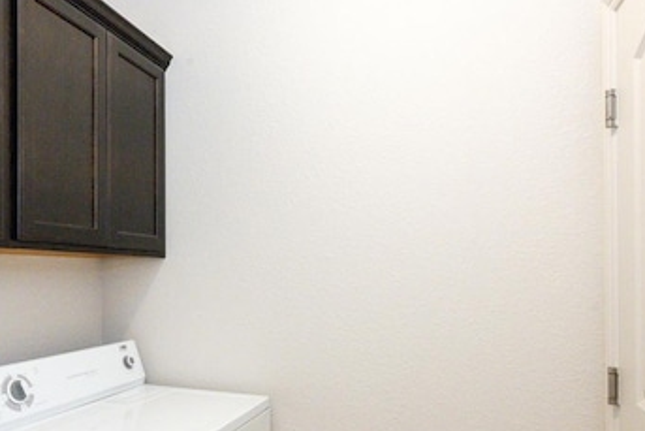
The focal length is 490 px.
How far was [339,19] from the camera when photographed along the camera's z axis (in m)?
1.92

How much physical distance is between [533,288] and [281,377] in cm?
91

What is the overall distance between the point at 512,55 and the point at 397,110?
378mm

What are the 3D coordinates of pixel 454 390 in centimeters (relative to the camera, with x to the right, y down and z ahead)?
(43, 60, 166)

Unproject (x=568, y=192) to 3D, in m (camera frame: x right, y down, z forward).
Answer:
(0.74, -0.05, 1.67)

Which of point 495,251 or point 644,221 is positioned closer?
point 644,221

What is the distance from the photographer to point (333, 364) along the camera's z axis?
1761 millimetres

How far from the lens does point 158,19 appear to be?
2.11m

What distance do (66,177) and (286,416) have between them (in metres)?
1.15

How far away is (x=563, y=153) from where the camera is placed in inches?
66.6

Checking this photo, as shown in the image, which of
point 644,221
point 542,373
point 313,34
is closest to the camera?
point 644,221

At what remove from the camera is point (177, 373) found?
1880mm

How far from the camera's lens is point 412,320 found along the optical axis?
5.66 ft

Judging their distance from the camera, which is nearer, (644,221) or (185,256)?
(644,221)

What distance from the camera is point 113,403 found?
1573mm

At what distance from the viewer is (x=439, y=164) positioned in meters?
1.77

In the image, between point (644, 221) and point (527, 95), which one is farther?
point (527, 95)

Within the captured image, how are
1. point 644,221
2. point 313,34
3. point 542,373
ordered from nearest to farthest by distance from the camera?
point 644,221, point 542,373, point 313,34

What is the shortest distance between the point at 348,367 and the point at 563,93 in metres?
1.12

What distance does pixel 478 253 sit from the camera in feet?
5.60

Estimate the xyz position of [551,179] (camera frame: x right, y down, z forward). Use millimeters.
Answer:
(701, -94, 1690)

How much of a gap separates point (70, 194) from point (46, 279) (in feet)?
1.74

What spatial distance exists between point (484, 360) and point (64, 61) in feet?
5.35
